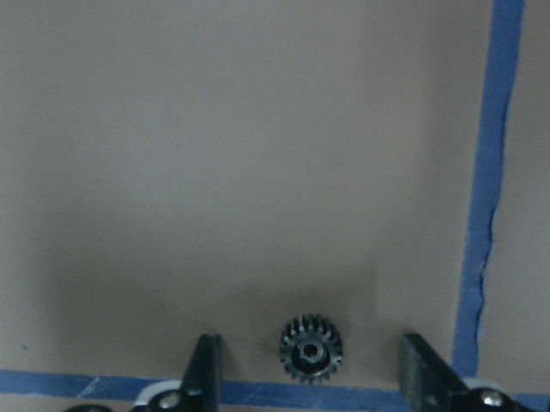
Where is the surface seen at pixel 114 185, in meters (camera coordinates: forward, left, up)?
(0.140, 0.057, 0.008)

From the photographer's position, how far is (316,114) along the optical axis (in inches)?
5.27

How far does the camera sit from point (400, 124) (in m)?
0.133

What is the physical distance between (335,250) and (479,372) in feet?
0.232

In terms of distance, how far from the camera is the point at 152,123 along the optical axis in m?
0.136

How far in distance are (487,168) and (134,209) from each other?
0.123 m

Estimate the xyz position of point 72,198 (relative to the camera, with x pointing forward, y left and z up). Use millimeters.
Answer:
(141, 73, 3)

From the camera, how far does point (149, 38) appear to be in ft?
0.432

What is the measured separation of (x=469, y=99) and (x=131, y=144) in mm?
115

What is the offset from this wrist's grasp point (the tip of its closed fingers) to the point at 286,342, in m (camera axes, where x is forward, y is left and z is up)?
(-0.019, 0.009, 0.009)

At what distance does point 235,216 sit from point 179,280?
3.1 centimetres

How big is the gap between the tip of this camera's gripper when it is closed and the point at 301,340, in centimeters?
2.2

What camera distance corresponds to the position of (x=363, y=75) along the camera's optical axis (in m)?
0.131

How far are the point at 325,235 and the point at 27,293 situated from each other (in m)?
0.112

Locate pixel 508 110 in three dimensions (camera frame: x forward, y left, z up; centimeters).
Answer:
(13.1, -7.6, 3.2)

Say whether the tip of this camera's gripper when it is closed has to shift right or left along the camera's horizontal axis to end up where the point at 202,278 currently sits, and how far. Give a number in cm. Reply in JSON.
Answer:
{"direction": "left", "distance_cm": 4.0}

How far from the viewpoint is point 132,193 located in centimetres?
14.0

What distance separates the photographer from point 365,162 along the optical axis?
0.136 meters

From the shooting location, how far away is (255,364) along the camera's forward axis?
0.149 m

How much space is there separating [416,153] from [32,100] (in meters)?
0.132

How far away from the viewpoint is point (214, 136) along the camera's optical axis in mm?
136

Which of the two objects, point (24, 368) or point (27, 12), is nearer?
point (27, 12)
